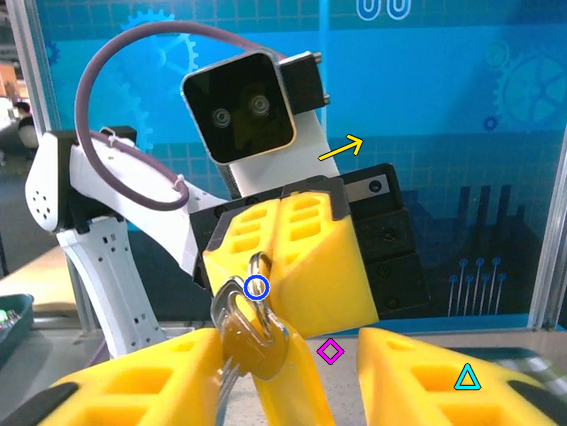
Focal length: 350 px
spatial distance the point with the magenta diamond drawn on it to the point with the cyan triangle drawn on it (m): 0.662
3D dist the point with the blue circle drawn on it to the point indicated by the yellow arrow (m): 0.636
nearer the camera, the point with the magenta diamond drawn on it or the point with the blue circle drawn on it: point with the blue circle drawn on it
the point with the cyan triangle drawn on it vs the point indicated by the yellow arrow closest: point with the cyan triangle drawn on it
